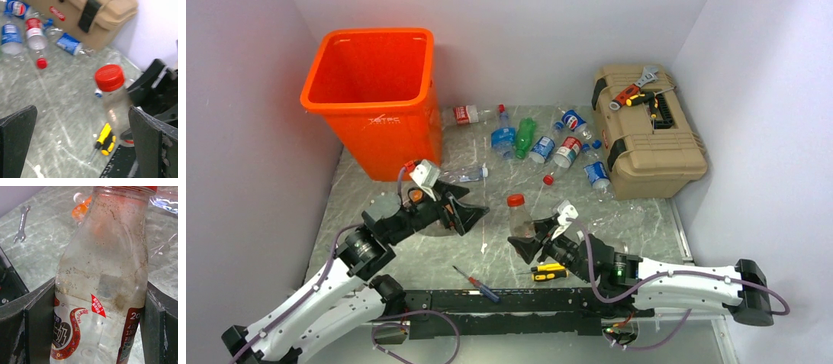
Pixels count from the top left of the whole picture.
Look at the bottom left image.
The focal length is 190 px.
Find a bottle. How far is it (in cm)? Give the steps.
Position in the image: (106, 263)
Opposite edges: (63, 254), (147, 264)
Apparent size = sqrt((147 - 63)**2 + (264 - 254)**2) = 85 px
Physical size ~ 5.2 cm
Depth = focal length * physical size / apparent size = 190 * 5.2 / 85 = 11.6 cm
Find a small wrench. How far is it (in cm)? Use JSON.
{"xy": [22, 224], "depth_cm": 58.4}
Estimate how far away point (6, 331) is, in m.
0.069
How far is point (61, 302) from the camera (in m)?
0.115
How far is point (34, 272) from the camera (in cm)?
45.2
